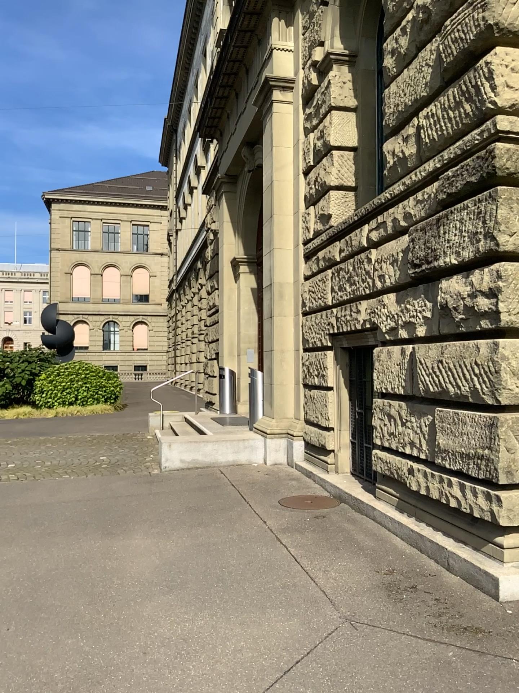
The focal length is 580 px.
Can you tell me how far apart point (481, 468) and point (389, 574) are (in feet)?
3.16

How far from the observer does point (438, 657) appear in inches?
117

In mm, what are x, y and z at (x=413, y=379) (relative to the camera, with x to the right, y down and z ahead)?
(1306, 337, 4867)

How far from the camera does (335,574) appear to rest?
13.1 feet

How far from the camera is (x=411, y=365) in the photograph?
4910 millimetres

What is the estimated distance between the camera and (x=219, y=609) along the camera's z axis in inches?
138

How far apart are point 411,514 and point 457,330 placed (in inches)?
65.0

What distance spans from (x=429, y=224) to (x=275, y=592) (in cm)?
301

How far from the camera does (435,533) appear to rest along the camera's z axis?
14.6 feet

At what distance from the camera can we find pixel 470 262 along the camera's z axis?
4164 millimetres

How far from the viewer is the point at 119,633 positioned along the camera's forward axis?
3.20 metres

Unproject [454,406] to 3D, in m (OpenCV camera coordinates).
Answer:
(1.44, 0.49, 4.27)

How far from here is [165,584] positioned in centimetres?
381

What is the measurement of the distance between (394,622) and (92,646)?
5.56 feet

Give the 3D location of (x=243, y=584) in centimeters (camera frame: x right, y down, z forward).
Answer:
(-10, 163, 384)

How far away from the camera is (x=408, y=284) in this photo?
5.00 m
